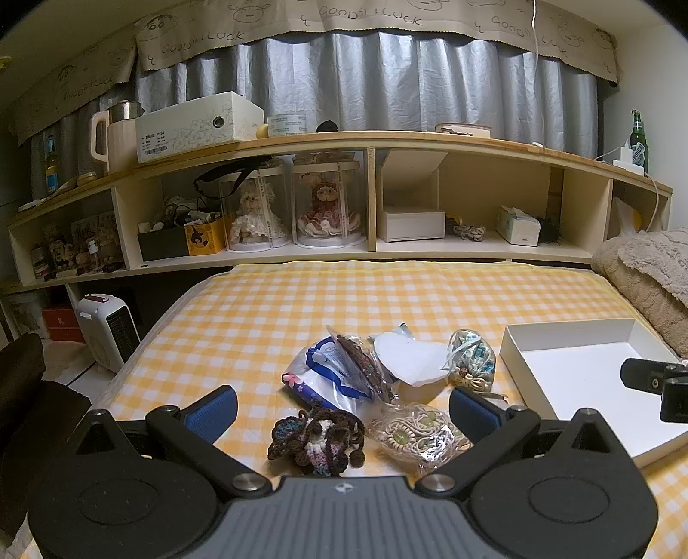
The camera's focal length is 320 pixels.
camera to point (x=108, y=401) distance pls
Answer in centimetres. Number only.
34.8

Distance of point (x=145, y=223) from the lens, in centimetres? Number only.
80.3

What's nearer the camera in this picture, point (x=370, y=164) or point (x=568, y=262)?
point (x=370, y=164)

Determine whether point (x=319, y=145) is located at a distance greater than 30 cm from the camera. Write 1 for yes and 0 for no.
1

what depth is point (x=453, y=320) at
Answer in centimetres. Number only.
53.9

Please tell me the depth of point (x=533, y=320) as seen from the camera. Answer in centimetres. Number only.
52.4

